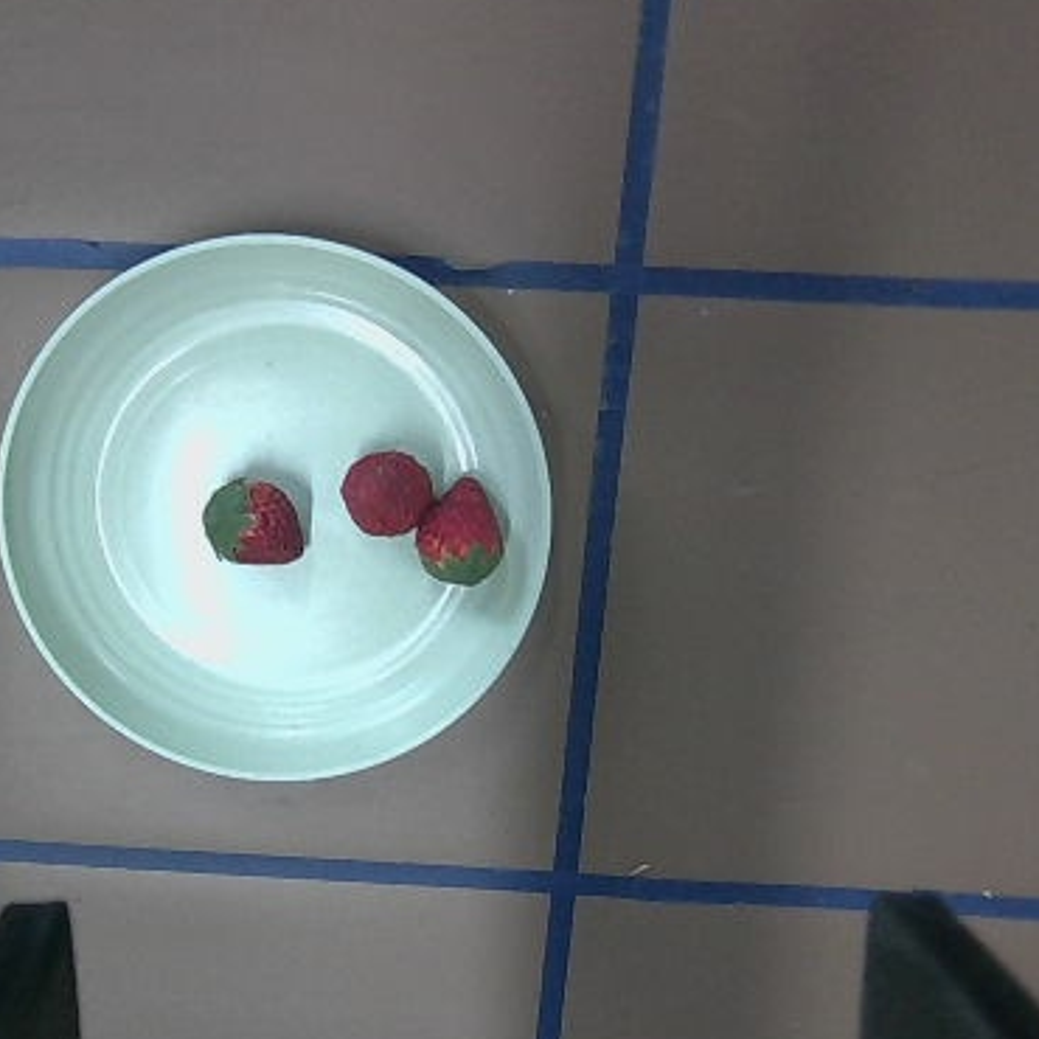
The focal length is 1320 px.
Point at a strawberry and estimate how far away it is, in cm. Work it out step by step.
Pixel: (248, 518)
Edge pixels: (203, 520), (299, 520)
Size in pixels = 299 - 203 = 96 px
Physical size ≈ 3.3 cm
Depth = focal length · physical size / size in pixels = 1320 · 3.3 / 96 = 45.4 cm
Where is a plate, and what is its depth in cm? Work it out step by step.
Pixel: (279, 358)
Edge pixels: (272, 234), (272, 779)
Size in pixels = 779 - 234 = 545 px
Physical size ≈ 19.6 cm
Depth = focal length · physical size / size in pixels = 1320 · 19.6 / 545 = 47.5 cm
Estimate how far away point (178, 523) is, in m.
0.48
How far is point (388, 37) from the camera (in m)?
0.44
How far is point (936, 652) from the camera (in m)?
0.49
